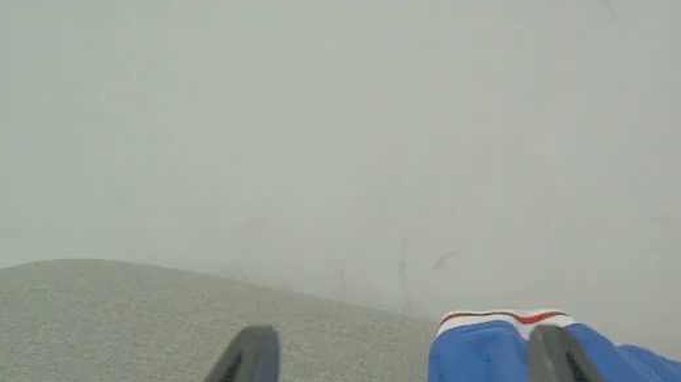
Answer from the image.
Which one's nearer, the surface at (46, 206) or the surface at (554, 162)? the surface at (554, 162)
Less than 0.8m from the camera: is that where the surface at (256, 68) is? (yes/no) yes
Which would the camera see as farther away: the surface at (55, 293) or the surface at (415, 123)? the surface at (415, 123)
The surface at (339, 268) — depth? 0.607m
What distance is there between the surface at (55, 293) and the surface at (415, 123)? 0.295m
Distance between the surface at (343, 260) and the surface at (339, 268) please 0.010m
